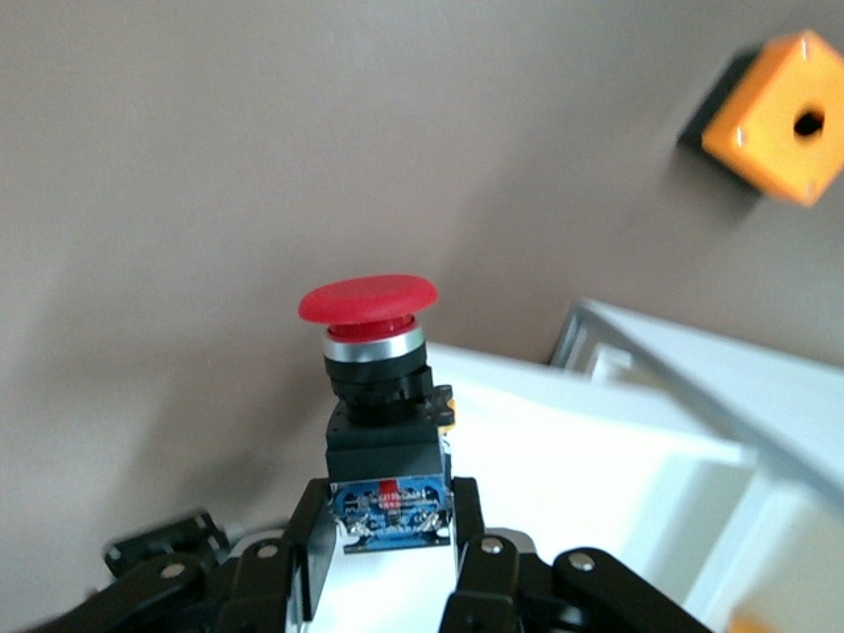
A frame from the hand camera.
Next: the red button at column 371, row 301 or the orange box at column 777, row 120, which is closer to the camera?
The red button.

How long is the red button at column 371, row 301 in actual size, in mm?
Roughly 39 mm.

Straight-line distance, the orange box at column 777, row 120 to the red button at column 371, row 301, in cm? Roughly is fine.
Roughly 32 cm.

